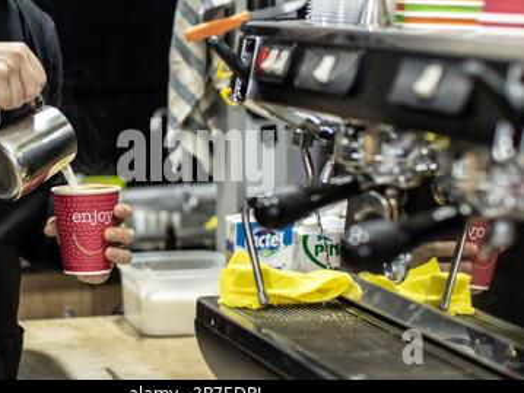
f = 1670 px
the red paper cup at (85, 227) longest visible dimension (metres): 0.1
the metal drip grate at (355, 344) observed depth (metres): 1.6
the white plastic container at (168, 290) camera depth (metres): 2.5
